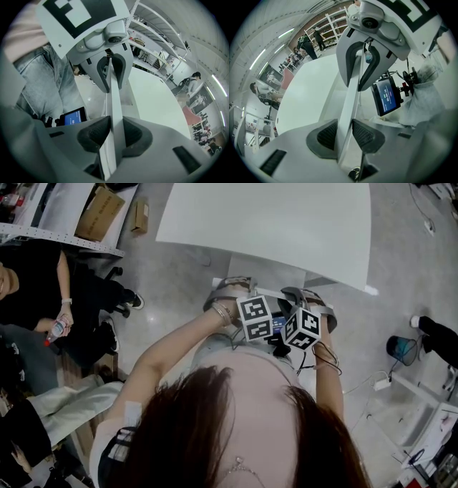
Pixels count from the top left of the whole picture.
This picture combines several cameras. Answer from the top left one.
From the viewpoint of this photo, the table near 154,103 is 25.9 centimeters away.
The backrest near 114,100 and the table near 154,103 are 26.8 centimeters apart.
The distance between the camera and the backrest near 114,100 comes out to 11.6 centimeters.
